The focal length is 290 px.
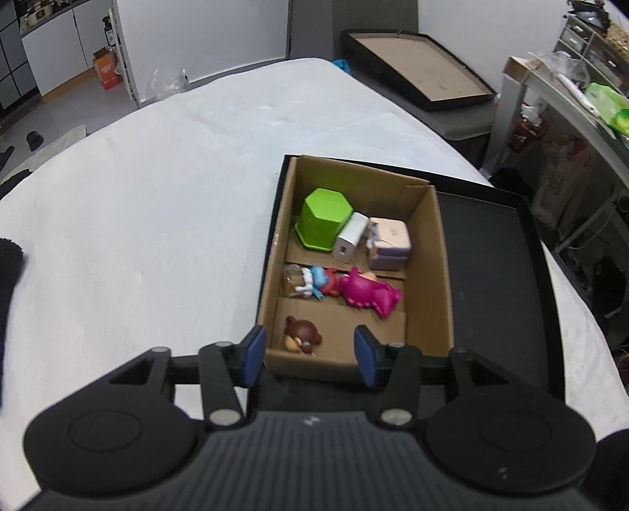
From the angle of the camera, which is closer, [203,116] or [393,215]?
[393,215]

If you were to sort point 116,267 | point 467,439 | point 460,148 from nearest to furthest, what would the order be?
1. point 467,439
2. point 116,267
3. point 460,148

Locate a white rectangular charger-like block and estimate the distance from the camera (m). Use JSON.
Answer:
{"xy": [351, 240], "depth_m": 0.298}

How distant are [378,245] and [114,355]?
0.314 m

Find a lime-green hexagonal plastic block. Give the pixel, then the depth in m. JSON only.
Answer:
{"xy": [324, 222], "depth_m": 0.290}

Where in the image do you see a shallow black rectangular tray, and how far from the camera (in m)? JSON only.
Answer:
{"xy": [491, 252], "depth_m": 0.365}

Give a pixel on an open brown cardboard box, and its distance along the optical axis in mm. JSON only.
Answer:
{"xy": [433, 275], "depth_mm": 258}

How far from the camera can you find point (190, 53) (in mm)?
1085

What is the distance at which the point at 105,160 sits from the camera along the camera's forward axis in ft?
1.347

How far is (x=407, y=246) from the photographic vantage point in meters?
0.291

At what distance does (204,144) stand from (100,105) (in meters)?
1.625

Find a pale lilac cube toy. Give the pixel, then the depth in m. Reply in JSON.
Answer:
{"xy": [389, 244], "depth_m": 0.291}

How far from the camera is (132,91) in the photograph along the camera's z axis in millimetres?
1227

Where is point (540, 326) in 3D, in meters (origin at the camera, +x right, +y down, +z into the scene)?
(0.334, 0.094, 0.316)

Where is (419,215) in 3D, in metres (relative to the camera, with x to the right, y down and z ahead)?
(0.120, -0.049, 0.302)

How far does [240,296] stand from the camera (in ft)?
1.018

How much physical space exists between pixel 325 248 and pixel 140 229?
0.809ft

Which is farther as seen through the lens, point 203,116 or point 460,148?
point 460,148

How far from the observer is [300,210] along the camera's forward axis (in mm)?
339

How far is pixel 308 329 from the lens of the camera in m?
0.253

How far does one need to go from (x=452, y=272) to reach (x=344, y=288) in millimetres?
156

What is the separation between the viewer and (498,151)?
22.17 inches

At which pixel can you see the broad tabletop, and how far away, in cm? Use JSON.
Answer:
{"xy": [157, 204], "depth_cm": 36.6}
